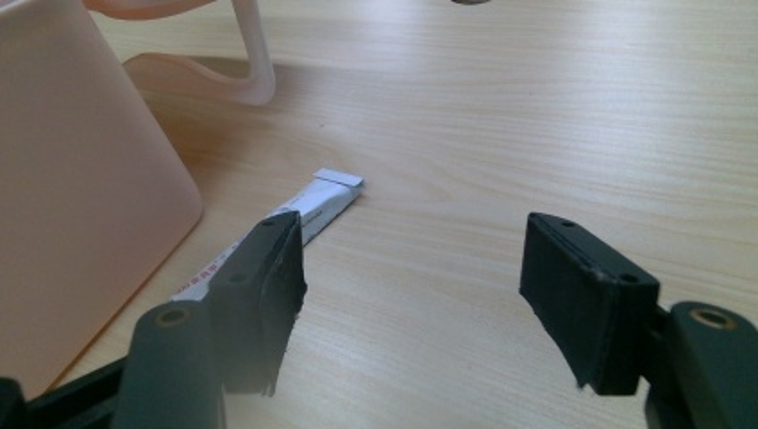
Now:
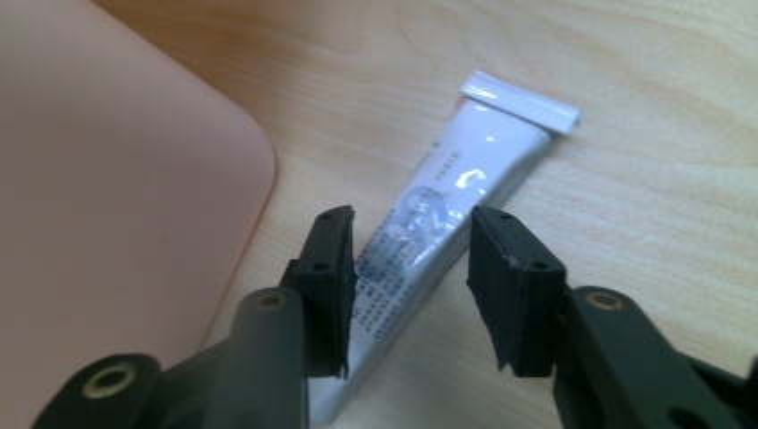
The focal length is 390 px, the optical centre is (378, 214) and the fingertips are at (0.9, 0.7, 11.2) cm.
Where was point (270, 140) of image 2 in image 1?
[202, 197]
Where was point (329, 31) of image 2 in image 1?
[249, 156]
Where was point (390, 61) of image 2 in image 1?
[278, 168]
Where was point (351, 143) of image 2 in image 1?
[249, 202]
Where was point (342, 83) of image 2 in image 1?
[251, 177]
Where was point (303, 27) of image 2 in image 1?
[235, 155]
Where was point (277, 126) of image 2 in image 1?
[208, 196]
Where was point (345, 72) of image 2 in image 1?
[254, 173]
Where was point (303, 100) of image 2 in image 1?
[226, 185]
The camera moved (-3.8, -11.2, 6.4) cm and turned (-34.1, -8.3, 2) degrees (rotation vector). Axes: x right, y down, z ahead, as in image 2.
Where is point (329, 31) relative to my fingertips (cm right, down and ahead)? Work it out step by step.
Match in image 1: (249, 156)
Lens distortion: small
Corrected for the turn = (249, 156) rotated by (34.1, 8.3, -2) degrees = (272, -128)
Disparity in y = -128 - 31 = -159 px
Pixels from centre = -128 - 214 = -342 px
Depth = (focal length * move down - pixels from centre * move ahead) / disparity = (390 * (-11.2) - (-342) * 6.4) / (-159) = (-4368 - (-2188.8)) / (-159) = -2179.2 / (-159) = 13.7 cm
Right of the camera = (x - centre x) * depth / focal length = (329 - 378) * 13.7 / 390 = -1.7 cm
Down from the camera = (y - centre y) * depth / focal length = (31 - 214) * 13.7 / 390 = -6.4 cm
Offset = (right, down, depth) - fingertips = (-1.7, -6.4, 13.7) - (0.9, 0.7, 11.2) = (-2.6, -7.1, 2.5) cm
Would the fingertips close on that exact spot? no
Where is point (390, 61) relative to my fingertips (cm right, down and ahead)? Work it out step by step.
Match in image 1: (278, 168)
Lens distortion: small
Corrected for the turn = (278, 168) rotated by (34.1, 8.3, -2) degrees = (311, -112)
Disparity in y = -112 - 61 = -173 px
Pixels from centre = -112 - 214 = -326 px
Depth = (focal length * move down - pixels from centre * move ahead) / disparity = (390 * (-11.2) - (-326) * 6.4) / (-173) = (-4368 - (-2086.4)) / (-173) = -2281.6 / (-173) = 13.2 cm
Right of the camera = (x - centre x) * depth / focal length = (390 - 378) * 13.2 / 390 = 0.4 cm
Down from the camera = (y - centre y) * depth / focal length = (61 - 214) * 13.2 / 390 = -5.2 cm
Offset = (right, down, depth) - fingertips = (0.4, -5.2, 13.2) - (0.9, 0.7, 11.2) = (-0.5, -5.9, 2.0) cm
Would the fingertips close on that exact spot? no
